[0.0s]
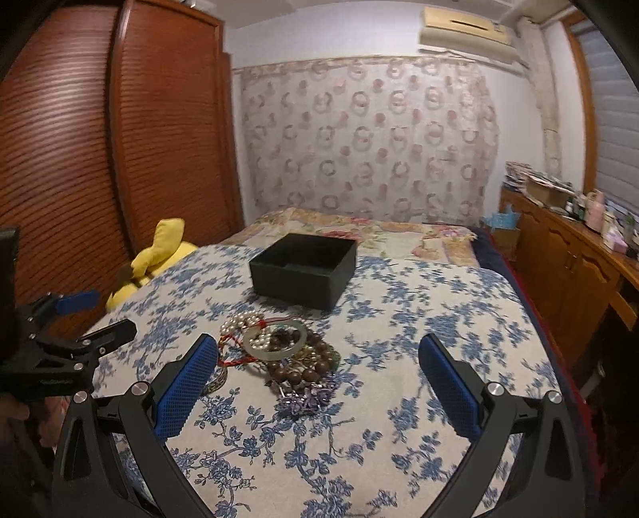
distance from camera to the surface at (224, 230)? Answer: 55.0 inches.
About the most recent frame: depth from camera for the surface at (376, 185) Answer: 80.9 inches.
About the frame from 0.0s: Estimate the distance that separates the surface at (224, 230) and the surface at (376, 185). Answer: 53.8 inches.
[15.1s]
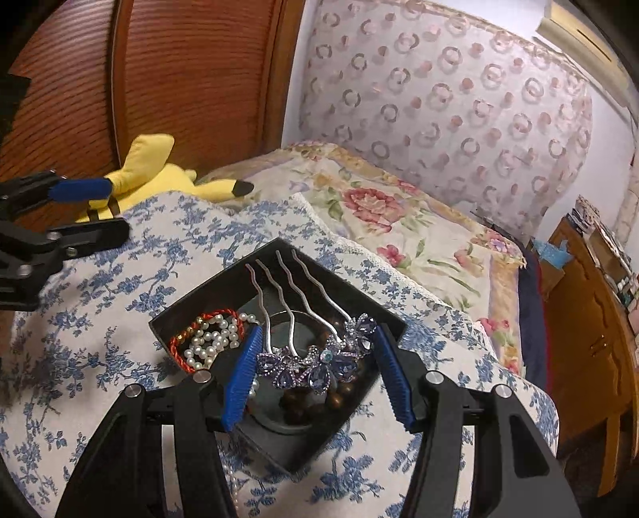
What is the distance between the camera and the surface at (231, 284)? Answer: 7.4 inches.
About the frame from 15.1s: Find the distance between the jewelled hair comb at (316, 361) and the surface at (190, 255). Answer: 8.3 inches.
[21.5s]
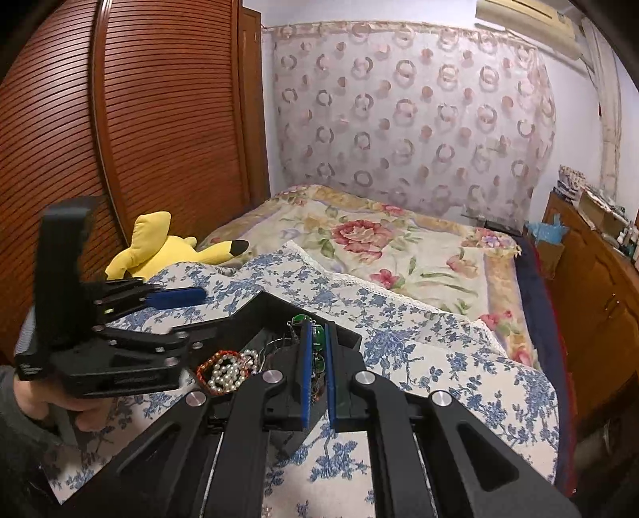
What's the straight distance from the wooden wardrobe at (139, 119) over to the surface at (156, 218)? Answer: 17.4 inches.
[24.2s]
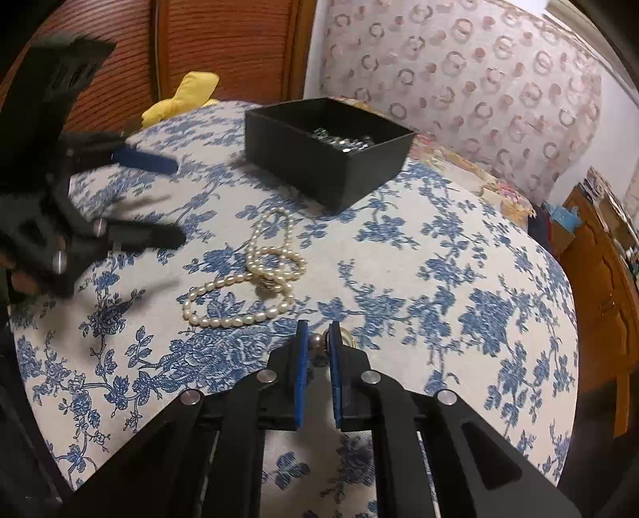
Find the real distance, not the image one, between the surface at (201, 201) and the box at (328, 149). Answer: 4.6 inches.
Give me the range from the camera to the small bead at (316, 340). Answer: 5.2 inches.
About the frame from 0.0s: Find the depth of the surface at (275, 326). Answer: 12.2 inches.
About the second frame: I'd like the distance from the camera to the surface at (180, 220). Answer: 11.5 inches.
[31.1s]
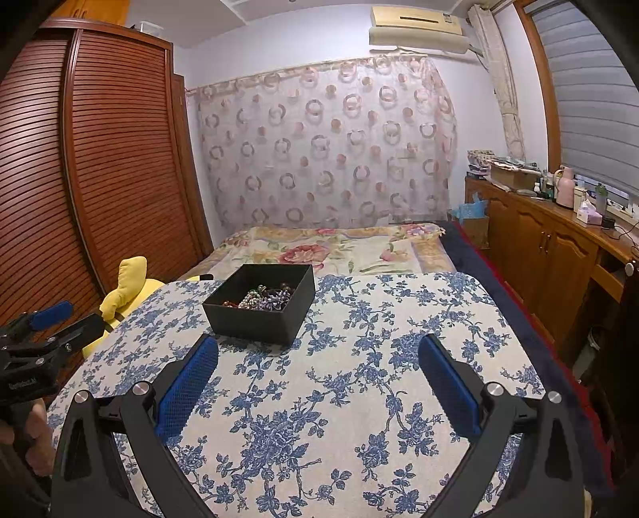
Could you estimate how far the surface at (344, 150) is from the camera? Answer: 75.7 inches.
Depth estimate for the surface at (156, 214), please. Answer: 40.2 inches.
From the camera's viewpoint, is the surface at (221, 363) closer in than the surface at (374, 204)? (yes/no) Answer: Yes.
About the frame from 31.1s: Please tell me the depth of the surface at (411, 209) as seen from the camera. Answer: 81.3 inches.
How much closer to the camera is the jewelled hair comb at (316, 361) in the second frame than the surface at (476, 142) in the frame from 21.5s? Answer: 49.3 inches.
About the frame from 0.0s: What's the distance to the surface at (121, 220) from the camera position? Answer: 28.7 inches.
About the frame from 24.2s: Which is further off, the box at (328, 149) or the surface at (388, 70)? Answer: The surface at (388, 70).
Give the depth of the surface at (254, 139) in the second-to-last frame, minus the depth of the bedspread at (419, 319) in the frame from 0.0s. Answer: -3.7 inches.
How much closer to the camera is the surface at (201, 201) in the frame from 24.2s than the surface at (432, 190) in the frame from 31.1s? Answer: 68.5 inches.
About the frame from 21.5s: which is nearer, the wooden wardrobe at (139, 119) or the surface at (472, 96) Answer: The wooden wardrobe at (139, 119).
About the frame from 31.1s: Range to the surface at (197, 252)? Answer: 54.5 inches.
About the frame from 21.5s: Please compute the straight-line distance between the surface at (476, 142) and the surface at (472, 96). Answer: 14.4 inches.
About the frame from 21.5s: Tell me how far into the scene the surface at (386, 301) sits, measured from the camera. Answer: 28.0 inches.
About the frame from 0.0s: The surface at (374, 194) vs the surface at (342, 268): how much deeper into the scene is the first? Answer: 69.0 inches.
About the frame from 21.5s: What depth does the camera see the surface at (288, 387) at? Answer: 3.2 inches.
